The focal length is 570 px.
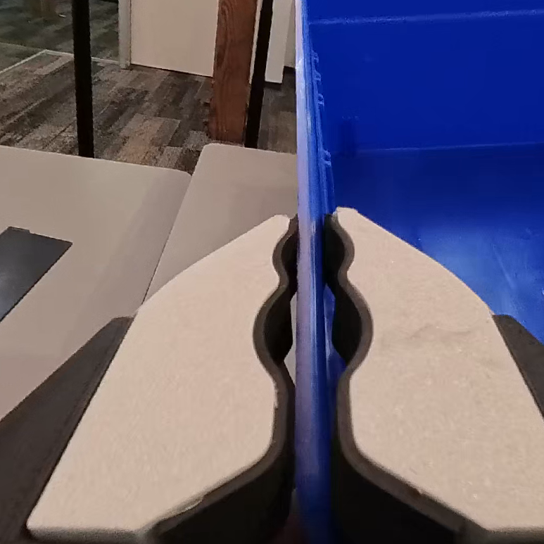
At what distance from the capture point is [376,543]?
72mm

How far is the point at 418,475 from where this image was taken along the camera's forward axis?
6.7cm

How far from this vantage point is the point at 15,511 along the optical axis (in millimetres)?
67

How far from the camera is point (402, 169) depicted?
0.320 metres

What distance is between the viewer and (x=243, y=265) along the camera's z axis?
106mm

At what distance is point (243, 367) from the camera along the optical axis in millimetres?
85

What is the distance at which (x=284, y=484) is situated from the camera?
7.7 centimetres

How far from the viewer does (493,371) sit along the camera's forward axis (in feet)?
0.265
